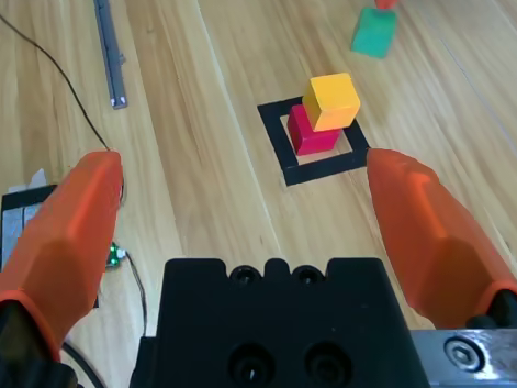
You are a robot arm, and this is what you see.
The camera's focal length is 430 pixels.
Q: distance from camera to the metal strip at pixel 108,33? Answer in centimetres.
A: 52 centimetres
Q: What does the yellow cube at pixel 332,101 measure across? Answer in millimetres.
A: 52 millimetres
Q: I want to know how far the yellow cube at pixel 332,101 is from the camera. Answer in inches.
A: 16 inches
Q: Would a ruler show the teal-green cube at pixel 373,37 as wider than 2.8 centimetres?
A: Yep
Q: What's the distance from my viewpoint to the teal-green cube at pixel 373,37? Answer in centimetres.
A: 50 centimetres
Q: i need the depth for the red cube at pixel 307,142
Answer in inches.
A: 17 inches
